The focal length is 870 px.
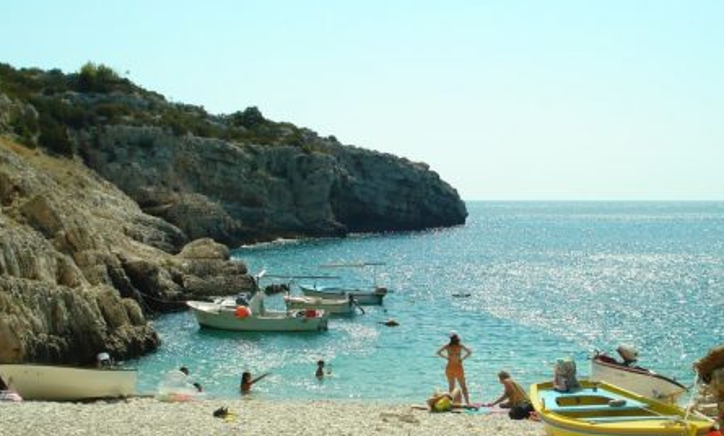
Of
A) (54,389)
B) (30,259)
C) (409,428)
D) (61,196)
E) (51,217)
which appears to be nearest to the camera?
(409,428)

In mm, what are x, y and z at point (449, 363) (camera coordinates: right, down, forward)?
(2581, 4275, 25443)

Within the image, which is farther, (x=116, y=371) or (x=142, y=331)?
(x=142, y=331)

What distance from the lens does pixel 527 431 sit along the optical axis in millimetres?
19949

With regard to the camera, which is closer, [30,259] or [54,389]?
[54,389]

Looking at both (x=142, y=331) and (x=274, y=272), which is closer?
(x=142, y=331)

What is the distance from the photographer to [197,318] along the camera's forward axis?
4819 cm

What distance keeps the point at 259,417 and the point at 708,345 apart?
87.5ft

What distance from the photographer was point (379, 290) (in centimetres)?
6063

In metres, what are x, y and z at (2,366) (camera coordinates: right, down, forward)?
(-10.31, 4.29, 25.84)

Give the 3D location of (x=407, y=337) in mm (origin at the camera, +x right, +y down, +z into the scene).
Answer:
(2426, 6343, 46141)

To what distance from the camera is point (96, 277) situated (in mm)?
43730

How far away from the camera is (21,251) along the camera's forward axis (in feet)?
117

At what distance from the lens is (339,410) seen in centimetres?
2363

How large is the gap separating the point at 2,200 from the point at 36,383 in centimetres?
2117

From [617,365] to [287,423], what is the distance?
10.3 metres

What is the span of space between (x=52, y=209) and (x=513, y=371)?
2420 cm

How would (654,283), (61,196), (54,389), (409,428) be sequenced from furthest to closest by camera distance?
(654,283), (61,196), (54,389), (409,428)

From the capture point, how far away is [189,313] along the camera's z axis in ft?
175

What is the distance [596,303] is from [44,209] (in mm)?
37194

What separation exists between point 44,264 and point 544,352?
22296 millimetres

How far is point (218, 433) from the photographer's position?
18.9 meters

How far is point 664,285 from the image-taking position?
242 ft
